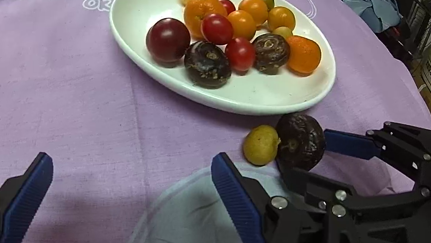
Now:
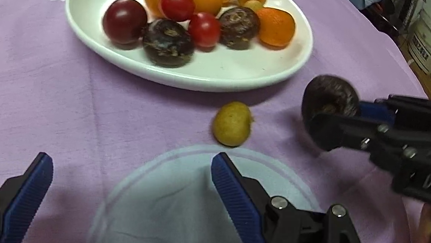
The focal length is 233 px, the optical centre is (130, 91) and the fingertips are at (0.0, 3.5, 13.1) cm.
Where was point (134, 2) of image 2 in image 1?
[178, 23]
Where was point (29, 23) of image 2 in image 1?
[66, 30]
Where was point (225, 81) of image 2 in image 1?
[258, 106]
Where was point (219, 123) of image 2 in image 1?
[249, 145]
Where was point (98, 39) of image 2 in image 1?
[142, 55]
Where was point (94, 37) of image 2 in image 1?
[138, 53]
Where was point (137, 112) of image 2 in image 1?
[178, 129]
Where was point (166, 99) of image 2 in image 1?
[205, 118]
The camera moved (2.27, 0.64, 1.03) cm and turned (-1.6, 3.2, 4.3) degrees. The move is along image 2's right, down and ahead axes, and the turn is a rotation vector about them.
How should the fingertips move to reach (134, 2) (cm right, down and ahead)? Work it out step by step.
Same point in image 1: (178, 23)
Lens distortion: too large to triangulate
Depth by eye: about 17.9 cm
Right of the camera: about 0.3 cm
Down from the camera: about -7.2 cm
From the fingertips = (right, down, depth) - fingertips = (0.3, -7.2, 17.9) - (0.0, 3.5, 13.1) = (0.3, -10.7, 4.8) cm
Between the fingers? no
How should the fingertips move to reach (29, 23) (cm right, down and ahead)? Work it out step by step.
Same point in image 1: (66, 30)
Lens distortion: too large to triangulate
Depth by eye: about 24.2 cm
Right of the camera: about -11.7 cm
Down from the camera: about -7.8 cm
From the fingertips = (right, down, depth) - fingertips = (-11.7, -7.8, 24.2) - (0.0, 3.5, 13.1) = (-11.7, -11.3, 11.1) cm
Between the fingers? no
